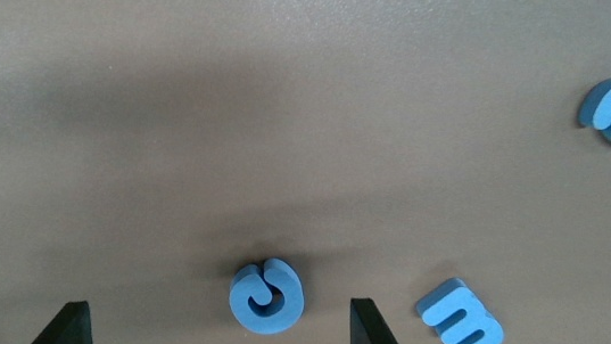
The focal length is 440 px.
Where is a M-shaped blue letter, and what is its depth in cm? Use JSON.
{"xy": [461, 320], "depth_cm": 19.2}
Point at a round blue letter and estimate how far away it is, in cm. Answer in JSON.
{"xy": [267, 296], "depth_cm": 18.9}
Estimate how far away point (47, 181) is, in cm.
18.7
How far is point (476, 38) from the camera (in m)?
0.170
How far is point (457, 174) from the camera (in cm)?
18.4
